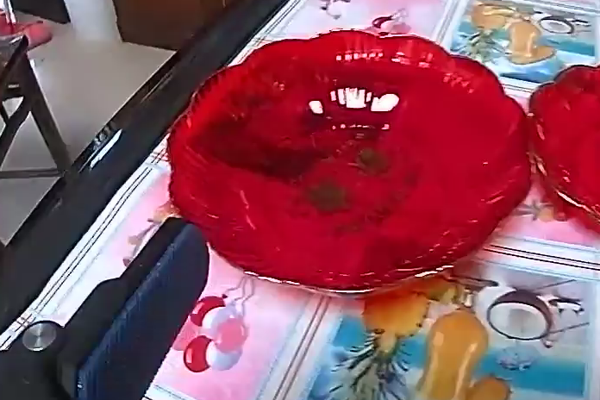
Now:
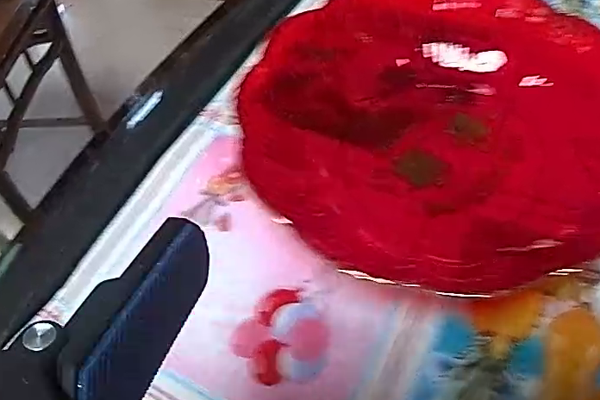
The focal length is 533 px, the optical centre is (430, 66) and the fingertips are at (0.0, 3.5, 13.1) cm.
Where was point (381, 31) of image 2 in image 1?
[298, 80]
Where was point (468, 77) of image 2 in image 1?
[374, 116]
